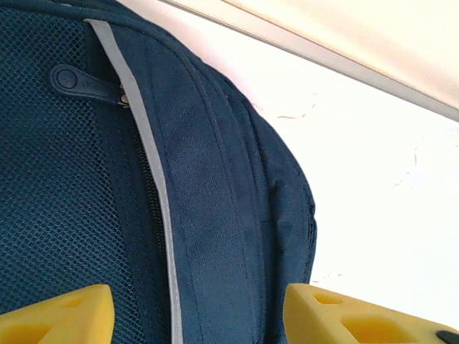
**Question:** What is the lateral distance, with direction, from the gripper tips to the white strip at (103, 30)?
**Answer:** 0.041 meters left

**Question:** Still short of the white strip at (103, 30) after the jaws advance 0.2 meters straight ahead? True or false?
**Answer:** false

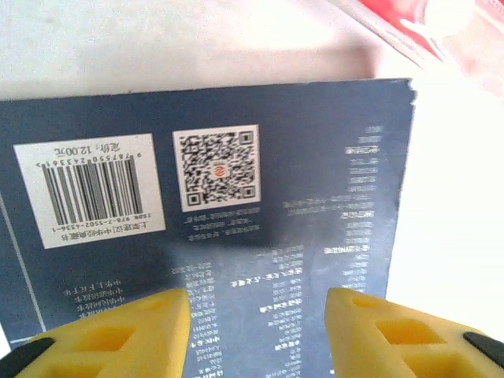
**Question:** What is the lateral distance, with direction, from the gripper tips to the white strip at (2, 204)?
**Answer:** 0.067 meters left

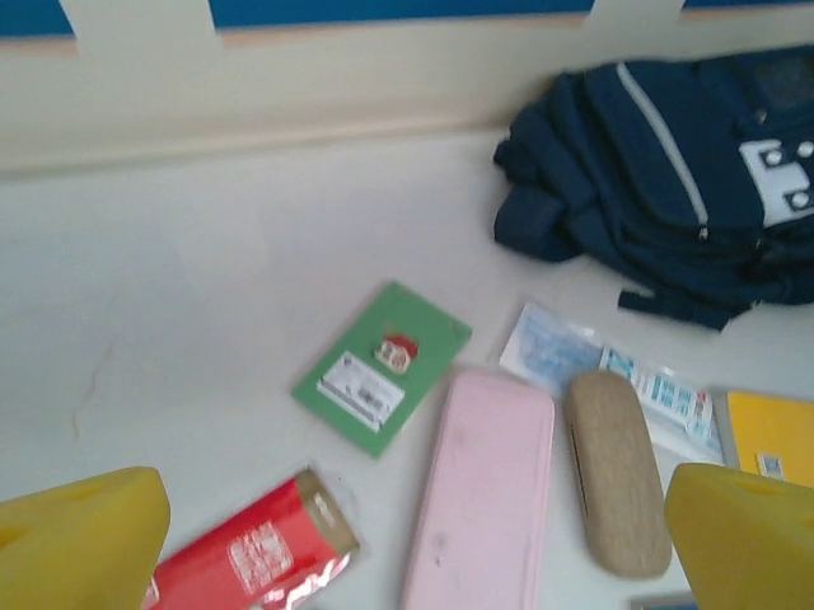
**Question:** What is the lateral distance, with direction, from the gripper tips to the green card?
**Answer:** 0.034 meters left

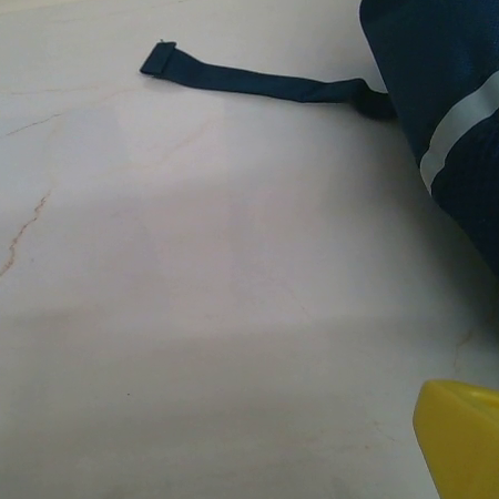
**Question:** What is the lateral distance, with direction, from the gripper tips to the dark strap?
**Answer:** 0.015 meters left

